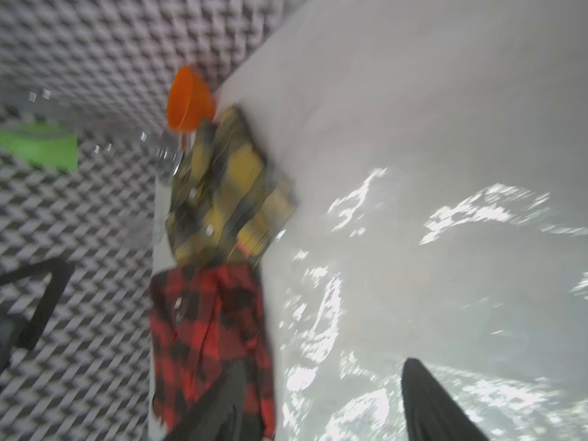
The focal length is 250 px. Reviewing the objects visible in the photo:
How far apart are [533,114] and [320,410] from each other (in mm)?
310

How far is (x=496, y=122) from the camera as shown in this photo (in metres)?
0.189

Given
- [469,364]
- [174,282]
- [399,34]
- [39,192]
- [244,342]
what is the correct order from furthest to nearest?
[39,192], [174,282], [244,342], [399,34], [469,364]

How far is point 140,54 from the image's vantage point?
402 mm

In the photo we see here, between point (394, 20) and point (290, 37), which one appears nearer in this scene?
point (394, 20)

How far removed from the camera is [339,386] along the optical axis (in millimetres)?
253

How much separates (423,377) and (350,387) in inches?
7.80

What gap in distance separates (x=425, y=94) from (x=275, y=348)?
30.5 cm

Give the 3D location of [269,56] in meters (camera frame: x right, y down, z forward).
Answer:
(-0.036, -0.224, 0.362)

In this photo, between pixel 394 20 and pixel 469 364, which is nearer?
pixel 469 364

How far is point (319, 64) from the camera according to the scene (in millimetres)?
303

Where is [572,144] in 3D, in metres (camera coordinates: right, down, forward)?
(0.182, -0.046, 0.163)

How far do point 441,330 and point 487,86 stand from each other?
0.183 m

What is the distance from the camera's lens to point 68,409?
0.534 m

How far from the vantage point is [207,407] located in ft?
0.225

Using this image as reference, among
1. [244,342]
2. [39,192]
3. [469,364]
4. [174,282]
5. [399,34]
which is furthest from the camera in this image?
[39,192]

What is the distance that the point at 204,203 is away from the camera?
0.381m

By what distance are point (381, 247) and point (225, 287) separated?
213mm

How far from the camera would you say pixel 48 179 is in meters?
0.540

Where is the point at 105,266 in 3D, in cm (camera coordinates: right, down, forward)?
(-47.0, 10.7, 61.2)

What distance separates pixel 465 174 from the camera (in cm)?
19.8

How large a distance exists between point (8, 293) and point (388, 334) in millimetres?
688
